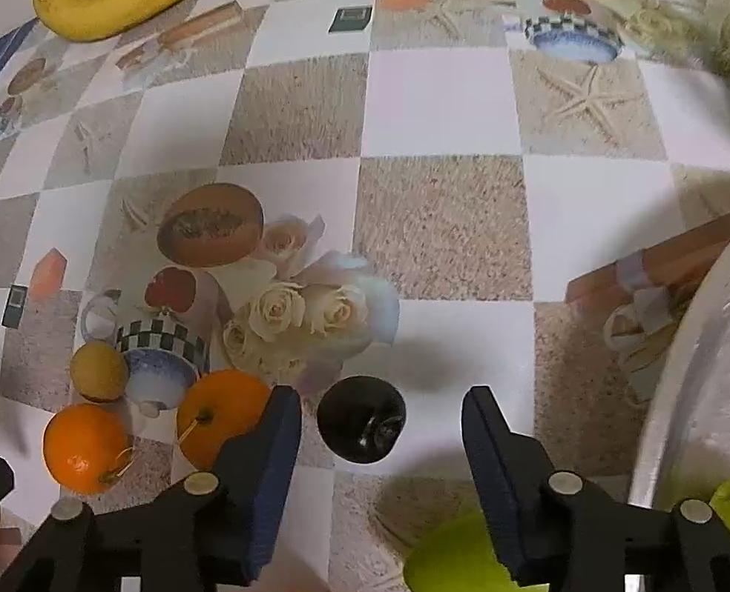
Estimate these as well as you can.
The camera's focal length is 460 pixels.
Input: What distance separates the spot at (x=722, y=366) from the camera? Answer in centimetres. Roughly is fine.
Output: Looks like 13 cm.
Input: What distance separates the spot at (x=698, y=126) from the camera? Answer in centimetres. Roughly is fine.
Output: Looks like 16 cm.
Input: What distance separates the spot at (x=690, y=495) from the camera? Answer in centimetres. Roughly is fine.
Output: Looks like 12 cm.
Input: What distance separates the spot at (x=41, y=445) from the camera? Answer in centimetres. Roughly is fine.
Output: Looks like 18 cm.
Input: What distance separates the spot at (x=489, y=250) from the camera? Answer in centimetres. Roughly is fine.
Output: Looks like 16 cm.
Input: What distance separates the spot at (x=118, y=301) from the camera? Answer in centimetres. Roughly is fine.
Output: Looks like 19 cm.
